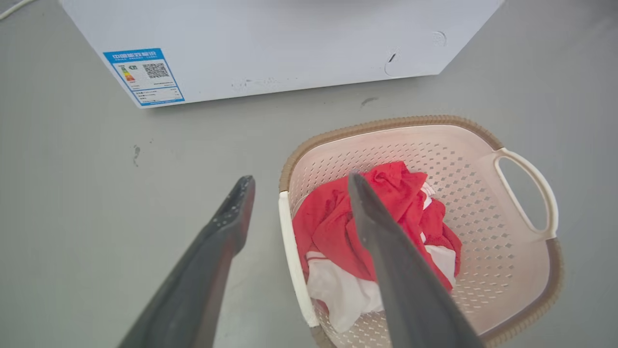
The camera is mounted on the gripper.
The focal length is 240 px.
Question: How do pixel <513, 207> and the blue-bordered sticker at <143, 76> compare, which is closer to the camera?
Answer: pixel <513, 207>

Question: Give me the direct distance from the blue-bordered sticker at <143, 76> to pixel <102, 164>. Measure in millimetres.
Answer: 172 millimetres

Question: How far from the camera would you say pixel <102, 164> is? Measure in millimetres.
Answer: 387 millimetres

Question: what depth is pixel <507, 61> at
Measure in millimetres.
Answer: 654 millimetres

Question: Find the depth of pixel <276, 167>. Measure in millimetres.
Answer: 421 millimetres

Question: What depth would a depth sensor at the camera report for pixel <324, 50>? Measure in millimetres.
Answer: 389 millimetres

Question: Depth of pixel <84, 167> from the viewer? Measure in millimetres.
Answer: 381 millimetres

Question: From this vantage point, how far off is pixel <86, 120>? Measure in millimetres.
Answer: 416 millimetres

